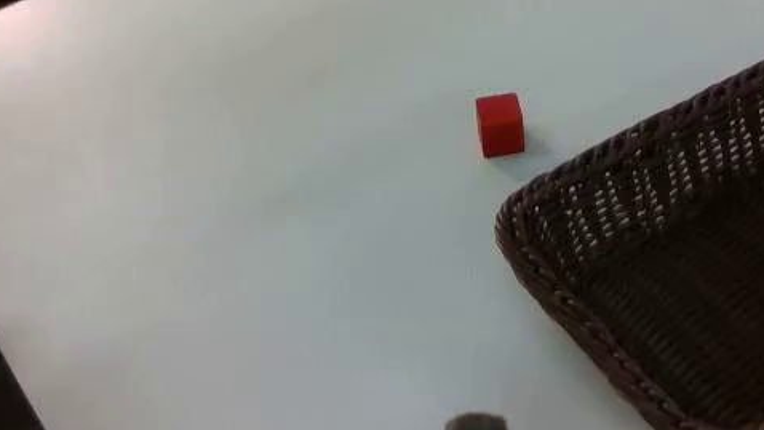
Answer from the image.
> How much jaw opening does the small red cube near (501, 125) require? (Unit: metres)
About 0.029 metres.
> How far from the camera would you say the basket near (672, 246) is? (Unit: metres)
Its depth is about 0.565 metres.
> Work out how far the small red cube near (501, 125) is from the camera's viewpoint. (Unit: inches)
Around 24.8 inches.
